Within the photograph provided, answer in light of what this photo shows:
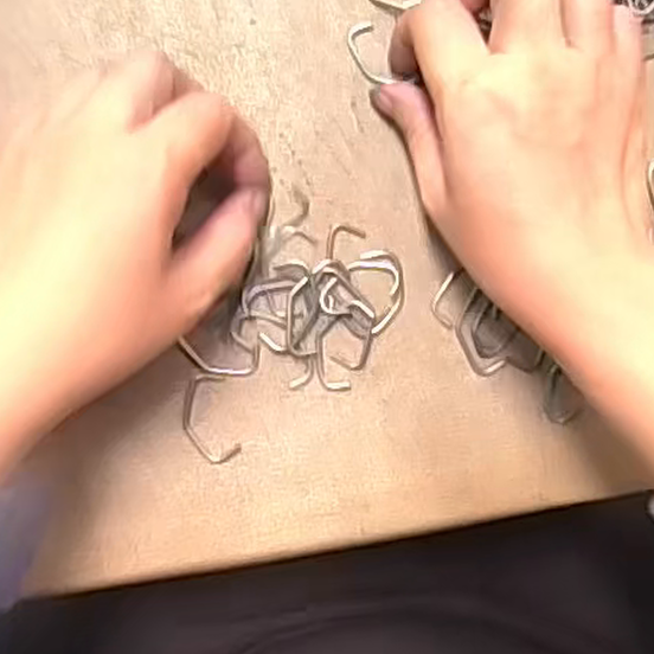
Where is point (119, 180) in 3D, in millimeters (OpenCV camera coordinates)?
(-60, -44, 264)

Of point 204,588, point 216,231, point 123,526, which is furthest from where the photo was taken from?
point 204,588

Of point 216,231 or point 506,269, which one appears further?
point 216,231

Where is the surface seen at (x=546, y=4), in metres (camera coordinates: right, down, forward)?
(0.069, -0.102, 0.263)

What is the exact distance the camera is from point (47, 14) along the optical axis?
32.5 centimetres

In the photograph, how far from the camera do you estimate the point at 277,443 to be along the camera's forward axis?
12.96 inches

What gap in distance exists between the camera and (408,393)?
12.96 inches

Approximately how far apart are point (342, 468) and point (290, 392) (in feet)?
0.11

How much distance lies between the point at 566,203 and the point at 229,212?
11.4cm

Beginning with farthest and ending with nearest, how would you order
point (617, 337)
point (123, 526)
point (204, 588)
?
point (204, 588)
point (123, 526)
point (617, 337)

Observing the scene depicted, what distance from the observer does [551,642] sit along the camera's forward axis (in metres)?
0.37

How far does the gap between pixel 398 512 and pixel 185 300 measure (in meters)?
0.11

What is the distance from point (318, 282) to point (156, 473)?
88mm

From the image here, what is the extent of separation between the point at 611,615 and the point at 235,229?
0.759 feet

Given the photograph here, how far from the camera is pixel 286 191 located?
12.88 inches

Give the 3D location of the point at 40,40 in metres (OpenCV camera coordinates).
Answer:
(-0.102, -0.104, 0.325)

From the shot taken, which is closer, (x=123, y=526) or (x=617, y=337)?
(x=617, y=337)

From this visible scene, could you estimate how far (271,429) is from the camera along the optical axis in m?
0.33

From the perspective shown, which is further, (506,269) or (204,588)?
(204,588)

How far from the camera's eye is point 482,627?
37.6cm

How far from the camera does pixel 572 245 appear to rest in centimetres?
26.0

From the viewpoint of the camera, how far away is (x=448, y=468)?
0.33m

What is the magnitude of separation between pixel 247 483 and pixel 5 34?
183 millimetres
